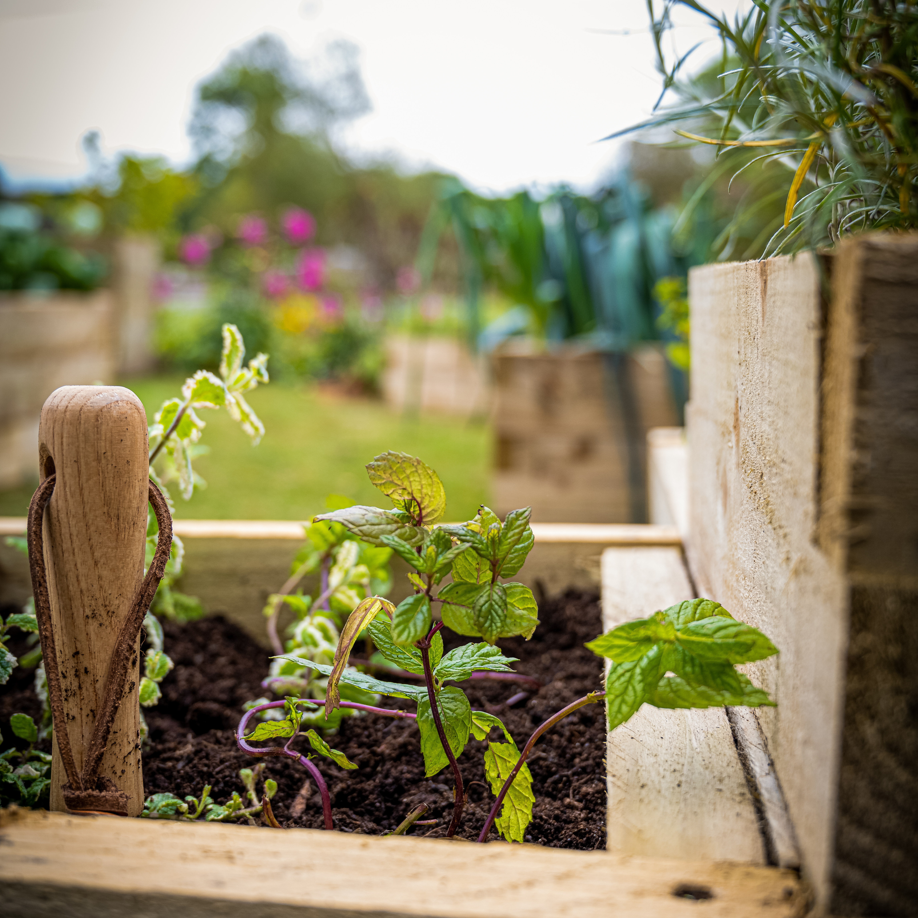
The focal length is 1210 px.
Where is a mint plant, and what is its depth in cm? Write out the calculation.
Position in the image: (489, 613)
Opposite edges: (306, 621), (772, 654)
Size in the image = √((772 − 306)² + (654 − 621)²) = 467 px
Physical size ≈ 14.9 cm
Distance from the camera = focal length × physical size / size in the image = 1210 × 14.9 / 467 = 38.6 cm
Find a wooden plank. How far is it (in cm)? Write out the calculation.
Position in the image: (768, 517)
Opposite edges: (741, 264), (823, 902)
Size in the image = √((823 − 741)² + (902 − 264)²) = 643 px
Physical size ≈ 20.0 cm
Distance from the camera = focal length × physical size / size in the image = 1210 × 20.0 / 643 = 37.6 cm
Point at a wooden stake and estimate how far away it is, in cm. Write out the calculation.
Position in the image: (94, 562)
Opposite edges: (90, 386), (134, 815)
Size in the image = √((134 − 90)² + (815 − 386)²) = 431 px
Physical size ≈ 13.9 cm
Distance from the camera = focal length × physical size / size in the image = 1210 × 13.9 / 431 = 39.0 cm
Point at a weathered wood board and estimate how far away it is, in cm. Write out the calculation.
Position in the image: (671, 746)
Opposite edges: (630, 548), (696, 856)
Size in the image = √((696 − 630)² + (856 − 548)²) = 315 px
Physical size ≈ 10.0 cm
Distance from the camera = focal length × physical size / size in the image = 1210 × 10.0 / 315 = 38.4 cm
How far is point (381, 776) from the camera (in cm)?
46.9
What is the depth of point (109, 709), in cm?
38.8
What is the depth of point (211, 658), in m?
0.580
